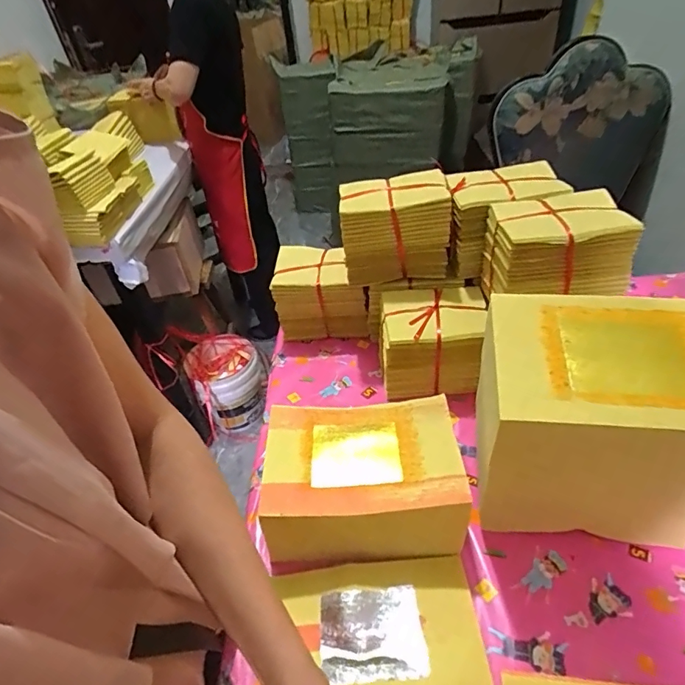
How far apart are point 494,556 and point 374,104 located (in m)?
2.006

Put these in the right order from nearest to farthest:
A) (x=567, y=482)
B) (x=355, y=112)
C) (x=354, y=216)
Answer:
(x=567, y=482) → (x=354, y=216) → (x=355, y=112)

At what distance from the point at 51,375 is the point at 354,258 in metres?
0.549

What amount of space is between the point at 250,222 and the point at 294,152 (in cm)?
117.7

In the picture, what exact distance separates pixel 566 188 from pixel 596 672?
581mm

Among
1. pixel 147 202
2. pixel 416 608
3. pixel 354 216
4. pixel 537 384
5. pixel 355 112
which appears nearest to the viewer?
pixel 537 384

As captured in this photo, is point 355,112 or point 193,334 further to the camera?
point 355,112

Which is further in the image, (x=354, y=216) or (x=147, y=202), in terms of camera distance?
(x=147, y=202)

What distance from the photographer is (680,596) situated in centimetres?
50.3

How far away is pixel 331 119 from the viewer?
2254 mm

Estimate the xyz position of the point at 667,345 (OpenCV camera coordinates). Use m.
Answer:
(0.295, 0.003, 0.421)

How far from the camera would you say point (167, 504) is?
0.333 metres

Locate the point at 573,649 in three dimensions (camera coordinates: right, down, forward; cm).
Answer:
(23.9, 31.7, 47.9)

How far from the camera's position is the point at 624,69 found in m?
1.070

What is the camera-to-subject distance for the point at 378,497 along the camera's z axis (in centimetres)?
51.1

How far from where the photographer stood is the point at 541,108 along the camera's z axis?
122.6 cm

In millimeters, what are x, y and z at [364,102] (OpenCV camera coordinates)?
(98, -1079, 2087)

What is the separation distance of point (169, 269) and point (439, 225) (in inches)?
41.22

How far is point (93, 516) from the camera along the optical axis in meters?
0.233

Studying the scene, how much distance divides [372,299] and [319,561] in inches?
16.41

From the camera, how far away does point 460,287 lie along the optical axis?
73.2 cm

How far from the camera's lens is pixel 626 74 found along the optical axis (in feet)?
3.547

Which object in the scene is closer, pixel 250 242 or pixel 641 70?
pixel 641 70
